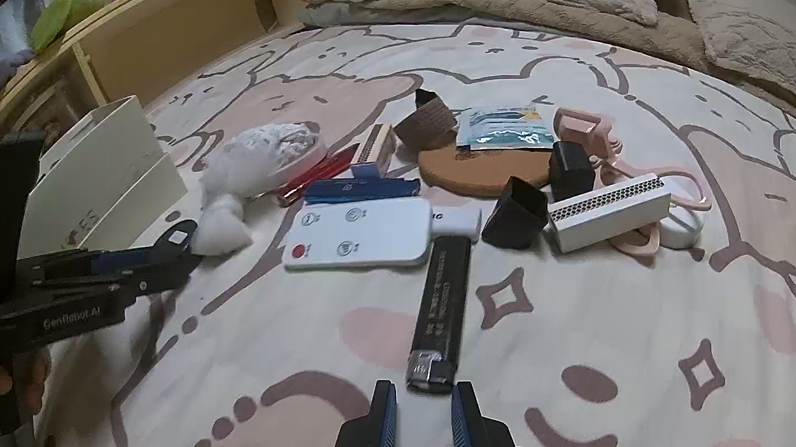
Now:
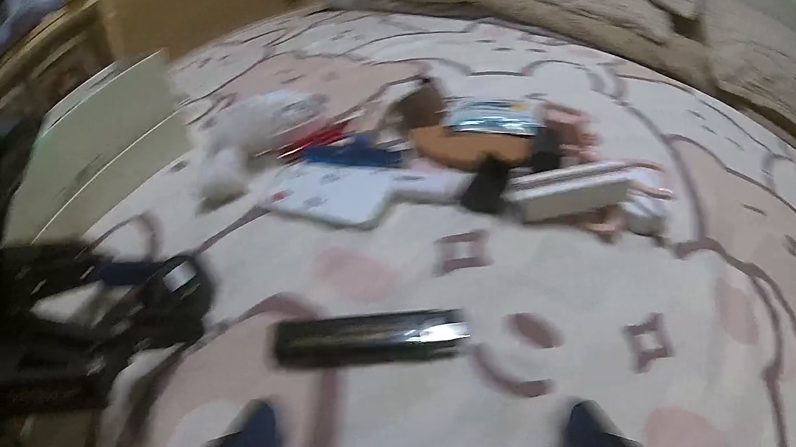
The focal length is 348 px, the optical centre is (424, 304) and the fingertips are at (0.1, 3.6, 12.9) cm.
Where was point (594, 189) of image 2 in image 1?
[636, 210]
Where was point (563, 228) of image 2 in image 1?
[600, 255]
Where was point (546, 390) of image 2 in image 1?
[610, 446]
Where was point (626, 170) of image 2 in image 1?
[662, 183]
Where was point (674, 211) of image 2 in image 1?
[707, 218]
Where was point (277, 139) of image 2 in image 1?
[277, 177]
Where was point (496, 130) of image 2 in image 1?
[511, 145]
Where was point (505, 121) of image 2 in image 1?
[518, 135]
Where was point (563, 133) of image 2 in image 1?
[588, 145]
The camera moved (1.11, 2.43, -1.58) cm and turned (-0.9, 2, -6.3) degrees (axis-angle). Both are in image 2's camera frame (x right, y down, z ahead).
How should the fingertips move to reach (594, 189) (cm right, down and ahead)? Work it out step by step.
Same point in image 1: (636, 210)
Lens distortion: too large to triangulate
Estimated depth ≈ 16.0 cm
Right of the camera ≈ 8.9 cm
Down from the camera ≈ -6.0 cm
Offset = (right, down, depth) - fingertips = (8.9, -6.0, 16.0) - (0.1, 3.6, 12.9) = (8.8, -9.6, 3.1) cm
Between the fingers? no
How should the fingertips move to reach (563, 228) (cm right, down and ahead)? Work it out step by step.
Same point in image 1: (600, 255)
Lens distortion: too large to triangulate
Estimated depth ≈ 17.8 cm
Right of the camera ≈ 7.7 cm
Down from the camera ≈ -4.2 cm
Offset = (right, down, depth) - fingertips = (7.7, -4.2, 17.8) - (0.1, 3.6, 12.9) = (7.6, -7.8, 4.9) cm
Between the fingers? no
